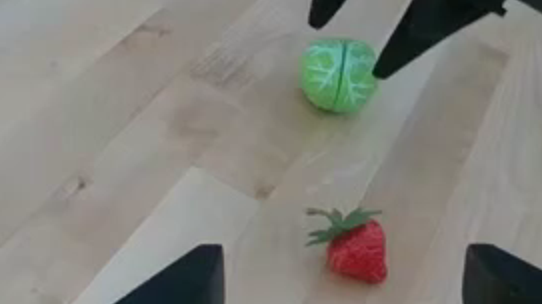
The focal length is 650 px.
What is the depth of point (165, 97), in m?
0.403
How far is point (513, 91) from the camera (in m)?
0.490
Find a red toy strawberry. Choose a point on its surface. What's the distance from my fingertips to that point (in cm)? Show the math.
Where the fingertips would meet: pixel (351, 279), depth: about 11.0 cm
Red toy strawberry: pixel (355, 233), depth: about 34.1 cm
Forward = object depth - fingertip depth = 34.1 - 11.0 = 23.1 cm
Right of the fingertips: about 2.3 cm
Down from the fingertips: about 1.6 cm
Straight-line distance = sqrt(forward^2 + right^2 + down^2) = sqrt(23.1^2 + 2.3^2 + 1.6^2) = 23.3 cm
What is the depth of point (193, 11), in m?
0.464
